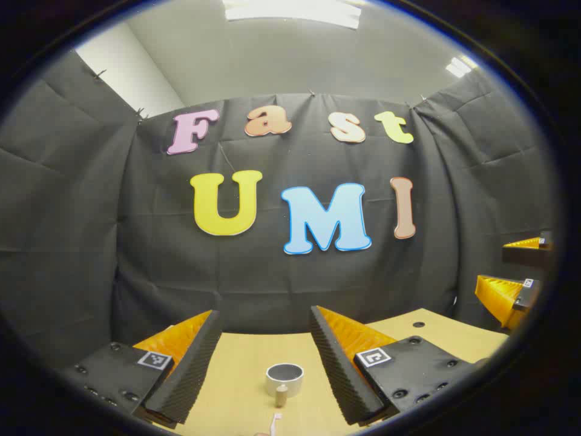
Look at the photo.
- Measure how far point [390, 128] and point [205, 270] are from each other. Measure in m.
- Roughly 1.199 metres.
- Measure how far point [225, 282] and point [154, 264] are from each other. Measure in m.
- Roughly 0.328 metres.
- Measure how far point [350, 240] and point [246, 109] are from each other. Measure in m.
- Roughly 0.830 metres.
